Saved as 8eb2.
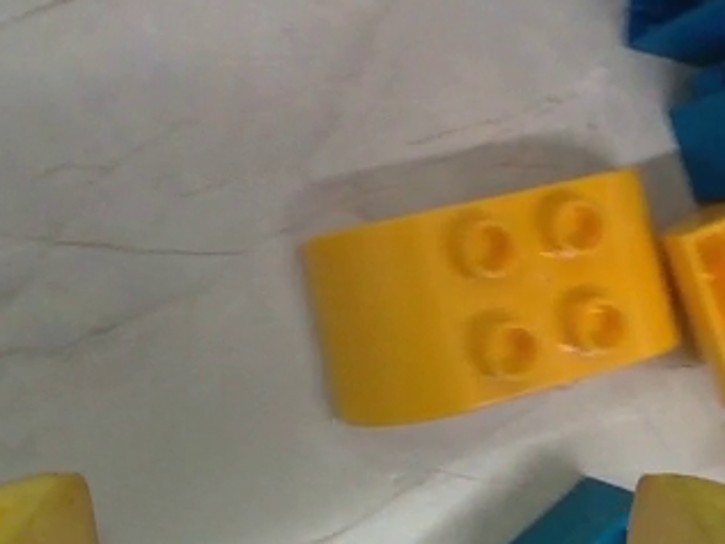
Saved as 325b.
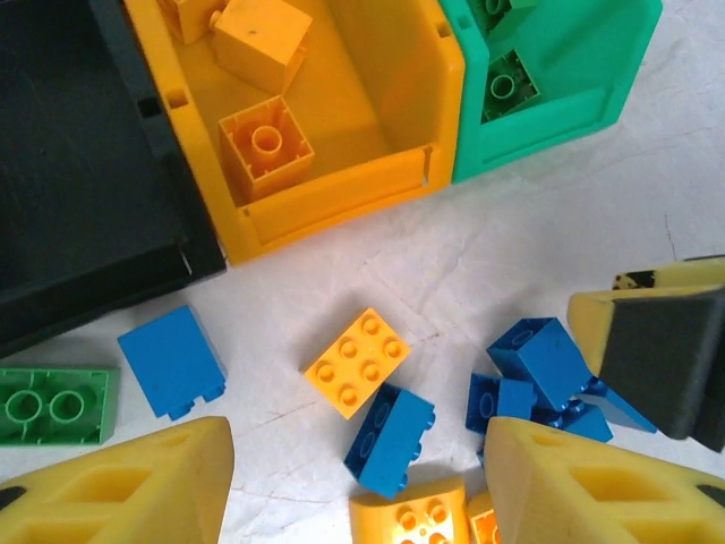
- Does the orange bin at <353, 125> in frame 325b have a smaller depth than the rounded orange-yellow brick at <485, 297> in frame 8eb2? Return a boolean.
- False
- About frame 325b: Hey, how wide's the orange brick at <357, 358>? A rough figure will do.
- Roughly 3 centimeters.
